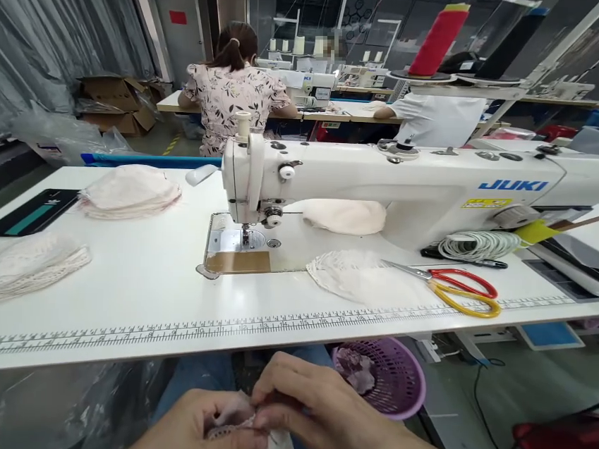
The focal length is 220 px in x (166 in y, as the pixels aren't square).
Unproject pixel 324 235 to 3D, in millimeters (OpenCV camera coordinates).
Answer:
(45, 28, 427)

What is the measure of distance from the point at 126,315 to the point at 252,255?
191 mm

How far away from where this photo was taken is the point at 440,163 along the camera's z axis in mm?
277

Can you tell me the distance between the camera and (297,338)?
0.872 ft

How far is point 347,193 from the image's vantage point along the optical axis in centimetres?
28.8

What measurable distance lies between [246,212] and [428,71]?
1.581ft

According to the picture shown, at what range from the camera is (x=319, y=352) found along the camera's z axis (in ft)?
1.453

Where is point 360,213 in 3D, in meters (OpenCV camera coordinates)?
(0.119, -0.029, 0.465)

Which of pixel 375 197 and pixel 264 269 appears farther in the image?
pixel 264 269

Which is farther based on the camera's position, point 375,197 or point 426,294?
point 426,294

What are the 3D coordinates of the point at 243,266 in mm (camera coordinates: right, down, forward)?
(-90, 88, 337)

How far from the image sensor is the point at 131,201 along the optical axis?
362mm

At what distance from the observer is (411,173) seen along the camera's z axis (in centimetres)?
27.2

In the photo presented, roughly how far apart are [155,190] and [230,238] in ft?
0.612

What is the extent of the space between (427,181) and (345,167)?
0.361 ft

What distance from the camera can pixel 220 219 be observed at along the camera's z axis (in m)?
0.417

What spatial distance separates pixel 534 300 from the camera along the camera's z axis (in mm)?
394

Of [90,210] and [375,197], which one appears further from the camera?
[90,210]

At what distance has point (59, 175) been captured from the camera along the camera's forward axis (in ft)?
1.470

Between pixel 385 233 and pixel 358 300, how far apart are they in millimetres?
191

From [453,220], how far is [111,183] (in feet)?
1.907
